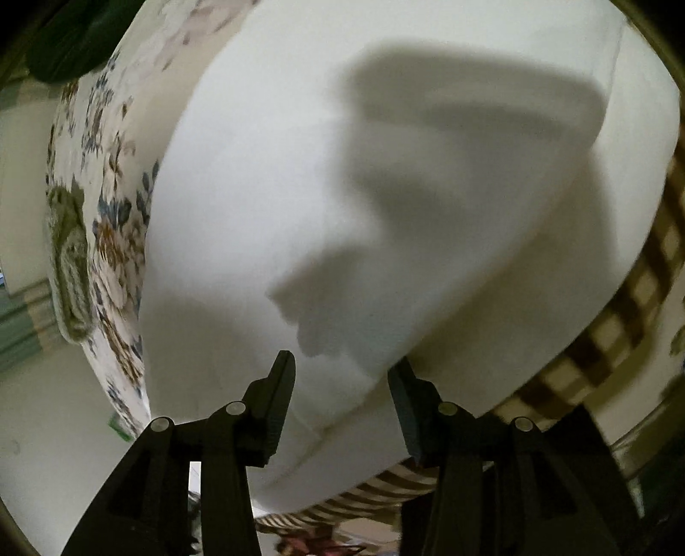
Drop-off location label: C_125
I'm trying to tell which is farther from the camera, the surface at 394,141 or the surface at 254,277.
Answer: the surface at 254,277
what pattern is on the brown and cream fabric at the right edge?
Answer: checked, like gingham
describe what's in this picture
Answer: A black two-finger gripper is over white fabric with a shadow across it, with floral fabric and a rolled green cloth on the left and brown checked fabric on the right.
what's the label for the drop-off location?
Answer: The drop-off location label is C_125.
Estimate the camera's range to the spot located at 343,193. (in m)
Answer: approximately 0.108 meters
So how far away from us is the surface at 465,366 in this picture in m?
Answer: approximately 0.110 meters
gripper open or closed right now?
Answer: open
